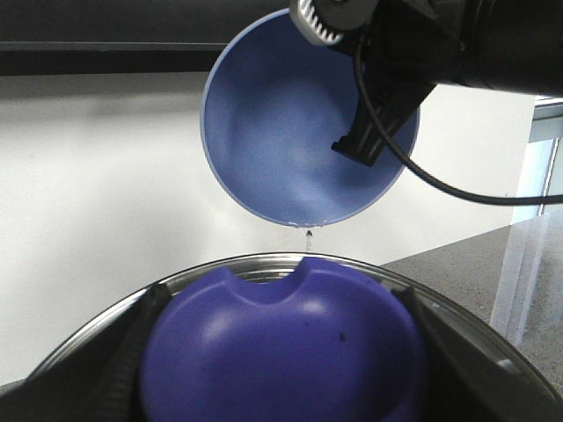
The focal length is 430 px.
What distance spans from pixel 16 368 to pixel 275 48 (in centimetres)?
40.6

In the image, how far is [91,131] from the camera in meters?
0.404

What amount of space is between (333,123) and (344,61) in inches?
1.81

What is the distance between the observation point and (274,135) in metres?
0.323

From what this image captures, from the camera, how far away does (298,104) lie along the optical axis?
32.1 cm

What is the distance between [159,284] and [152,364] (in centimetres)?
2.4

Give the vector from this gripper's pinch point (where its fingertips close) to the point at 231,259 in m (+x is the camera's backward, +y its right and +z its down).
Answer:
(-0.052, -0.019, -0.007)

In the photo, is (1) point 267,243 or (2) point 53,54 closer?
(2) point 53,54

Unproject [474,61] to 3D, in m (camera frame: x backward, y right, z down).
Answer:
(-0.195, 0.086, -0.059)

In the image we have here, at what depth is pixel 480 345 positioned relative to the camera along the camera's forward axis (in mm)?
140

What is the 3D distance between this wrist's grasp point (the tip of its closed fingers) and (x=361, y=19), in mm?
124

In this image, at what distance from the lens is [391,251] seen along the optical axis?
670 millimetres

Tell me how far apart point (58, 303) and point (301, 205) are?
0.287m

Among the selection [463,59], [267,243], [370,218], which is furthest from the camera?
[370,218]

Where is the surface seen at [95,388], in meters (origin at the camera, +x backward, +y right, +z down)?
(-0.067, -0.028, 0.030)

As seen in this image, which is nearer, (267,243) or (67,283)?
(67,283)

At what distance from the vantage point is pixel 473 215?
747mm

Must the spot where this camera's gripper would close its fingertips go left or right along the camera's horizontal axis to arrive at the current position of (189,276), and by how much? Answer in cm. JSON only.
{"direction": "left", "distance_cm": 3.3}

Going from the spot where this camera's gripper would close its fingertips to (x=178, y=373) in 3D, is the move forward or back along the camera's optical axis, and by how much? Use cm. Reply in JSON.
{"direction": "back", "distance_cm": 2.3}

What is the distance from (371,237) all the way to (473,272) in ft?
0.536

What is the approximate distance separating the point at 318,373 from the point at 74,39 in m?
0.314

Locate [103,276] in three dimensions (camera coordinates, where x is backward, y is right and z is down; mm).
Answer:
(-453, -186, 86)

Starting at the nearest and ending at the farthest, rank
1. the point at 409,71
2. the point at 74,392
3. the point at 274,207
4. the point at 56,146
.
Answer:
the point at 74,392, the point at 409,71, the point at 274,207, the point at 56,146

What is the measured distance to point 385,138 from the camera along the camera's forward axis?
0.724 ft

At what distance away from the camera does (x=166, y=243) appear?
1.569 feet

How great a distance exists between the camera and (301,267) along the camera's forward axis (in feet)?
0.379

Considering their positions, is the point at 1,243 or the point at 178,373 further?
the point at 1,243
